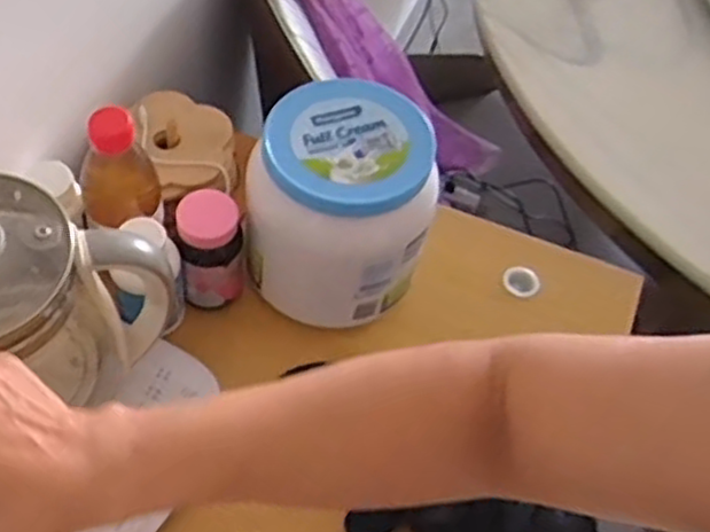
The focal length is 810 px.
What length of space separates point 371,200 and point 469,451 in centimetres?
22.2

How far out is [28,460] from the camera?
323 millimetres

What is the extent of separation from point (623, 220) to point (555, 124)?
0.407 feet

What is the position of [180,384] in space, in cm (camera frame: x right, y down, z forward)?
(-13.4, 9.0, 60.5)

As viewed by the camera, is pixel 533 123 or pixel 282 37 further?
pixel 533 123

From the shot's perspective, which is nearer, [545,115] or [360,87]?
[360,87]

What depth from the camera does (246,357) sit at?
0.67 meters

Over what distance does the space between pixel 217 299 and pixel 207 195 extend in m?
0.09

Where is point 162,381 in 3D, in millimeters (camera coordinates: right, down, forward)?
(-149, 88, 606)

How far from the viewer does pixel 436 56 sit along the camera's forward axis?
1.38 m

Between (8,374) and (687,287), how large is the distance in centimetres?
73.7

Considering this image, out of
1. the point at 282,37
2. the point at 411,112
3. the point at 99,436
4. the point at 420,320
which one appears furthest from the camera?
the point at 282,37

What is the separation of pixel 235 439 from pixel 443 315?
0.37m

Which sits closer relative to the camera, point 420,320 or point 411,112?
point 411,112

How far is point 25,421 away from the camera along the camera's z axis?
1.090 feet

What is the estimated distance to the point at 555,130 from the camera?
93.0 centimetres

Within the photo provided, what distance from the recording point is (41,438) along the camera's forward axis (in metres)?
0.33

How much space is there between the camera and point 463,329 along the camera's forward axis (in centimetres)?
71.6

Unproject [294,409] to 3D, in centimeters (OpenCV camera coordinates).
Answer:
(-3.0, 6.7, 38.1)

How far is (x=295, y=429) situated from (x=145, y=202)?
0.971ft

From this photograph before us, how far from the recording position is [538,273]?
75.6cm

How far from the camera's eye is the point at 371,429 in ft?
1.26

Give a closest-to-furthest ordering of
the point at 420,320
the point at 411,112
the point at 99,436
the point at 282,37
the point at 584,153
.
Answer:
1. the point at 99,436
2. the point at 411,112
3. the point at 420,320
4. the point at 282,37
5. the point at 584,153
